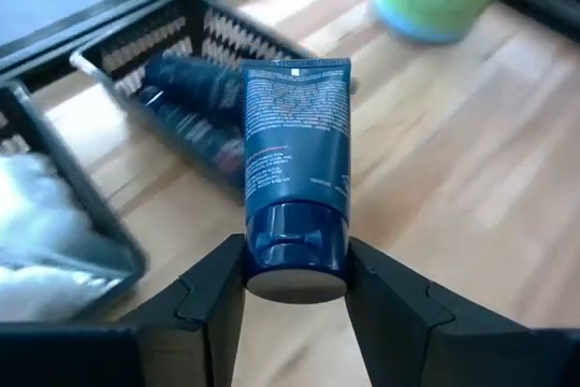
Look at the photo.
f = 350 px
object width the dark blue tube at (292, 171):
3.0 centimetres.
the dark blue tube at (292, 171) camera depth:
9.5 centimetres.
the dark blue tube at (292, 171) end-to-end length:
7.2 centimetres.
